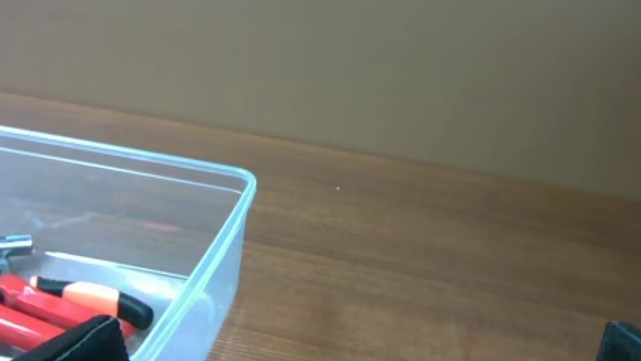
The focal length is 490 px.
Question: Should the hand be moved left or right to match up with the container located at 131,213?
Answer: Left.

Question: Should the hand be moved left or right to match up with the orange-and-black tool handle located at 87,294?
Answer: Left.

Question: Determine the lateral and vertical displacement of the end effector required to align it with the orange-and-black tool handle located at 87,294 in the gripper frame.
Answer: 18.2 centimeters to the left and 13.9 centimeters down.

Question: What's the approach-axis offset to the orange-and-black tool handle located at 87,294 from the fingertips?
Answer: 18.2 centimeters.

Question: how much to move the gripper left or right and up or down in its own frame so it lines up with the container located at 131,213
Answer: 17.5 centimeters to the left and 11.3 centimeters down.

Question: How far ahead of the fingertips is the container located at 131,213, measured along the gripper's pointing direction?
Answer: 24.3 centimeters.

